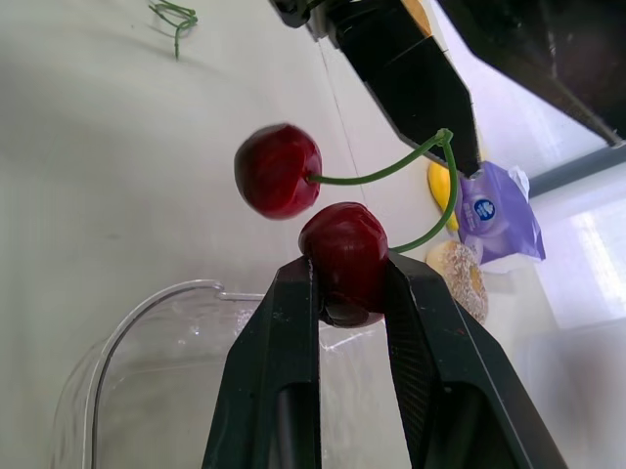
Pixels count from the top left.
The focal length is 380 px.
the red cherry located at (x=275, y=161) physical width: 1.1 inches.
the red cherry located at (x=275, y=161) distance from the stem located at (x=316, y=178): 0.6 inches.
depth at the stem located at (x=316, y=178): 4.9 inches.
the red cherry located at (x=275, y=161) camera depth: 4.7 inches.
